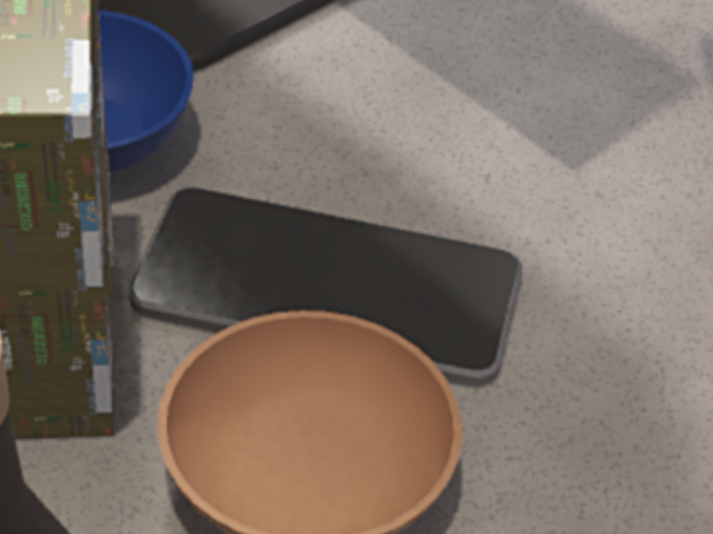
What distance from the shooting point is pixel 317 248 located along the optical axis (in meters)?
0.70

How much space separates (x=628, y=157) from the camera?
29.94 inches

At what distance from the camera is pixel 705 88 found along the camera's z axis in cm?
79.7

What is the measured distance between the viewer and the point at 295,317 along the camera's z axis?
2.107 ft

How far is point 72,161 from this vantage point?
537 mm

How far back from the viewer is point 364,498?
2.020ft
